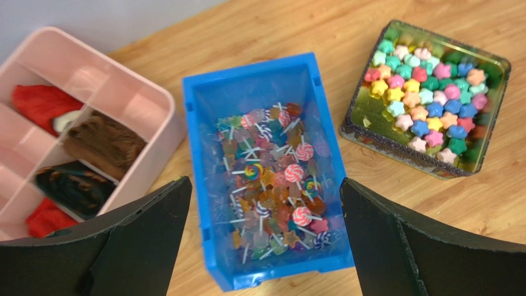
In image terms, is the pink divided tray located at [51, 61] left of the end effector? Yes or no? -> yes
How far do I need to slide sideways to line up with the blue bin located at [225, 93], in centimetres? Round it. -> 5 cm left
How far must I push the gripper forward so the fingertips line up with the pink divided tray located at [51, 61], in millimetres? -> around 258 mm
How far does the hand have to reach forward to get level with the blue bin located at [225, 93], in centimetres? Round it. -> around 18 cm
